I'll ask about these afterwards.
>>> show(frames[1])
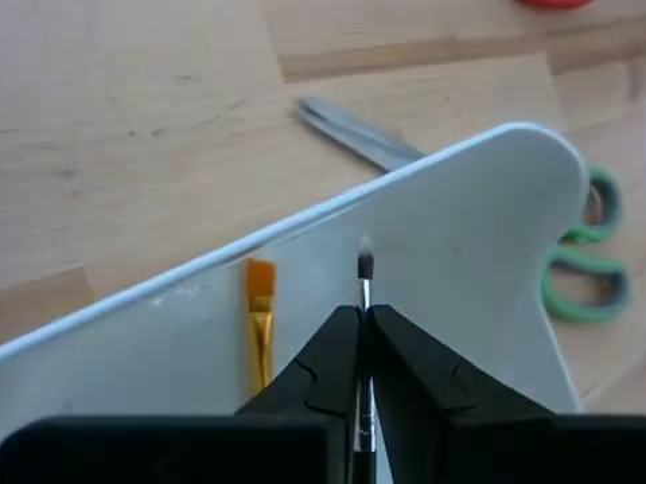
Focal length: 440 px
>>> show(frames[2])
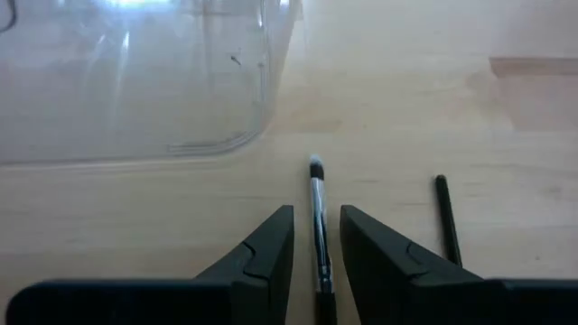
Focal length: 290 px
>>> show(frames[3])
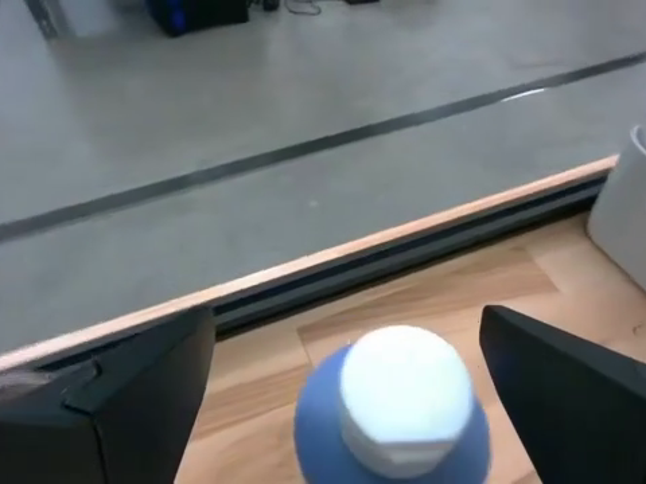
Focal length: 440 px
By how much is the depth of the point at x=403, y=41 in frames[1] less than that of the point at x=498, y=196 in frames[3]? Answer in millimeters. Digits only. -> 140
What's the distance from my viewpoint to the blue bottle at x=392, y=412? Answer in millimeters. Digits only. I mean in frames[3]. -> 84
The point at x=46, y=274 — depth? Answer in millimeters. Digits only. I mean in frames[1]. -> 120
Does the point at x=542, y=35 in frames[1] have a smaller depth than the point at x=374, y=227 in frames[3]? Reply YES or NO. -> YES
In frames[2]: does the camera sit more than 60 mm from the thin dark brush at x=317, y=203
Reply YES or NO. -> YES
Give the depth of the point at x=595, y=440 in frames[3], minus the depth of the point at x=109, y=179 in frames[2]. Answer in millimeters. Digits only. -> -35
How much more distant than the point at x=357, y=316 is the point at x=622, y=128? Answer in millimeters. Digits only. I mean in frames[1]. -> 159
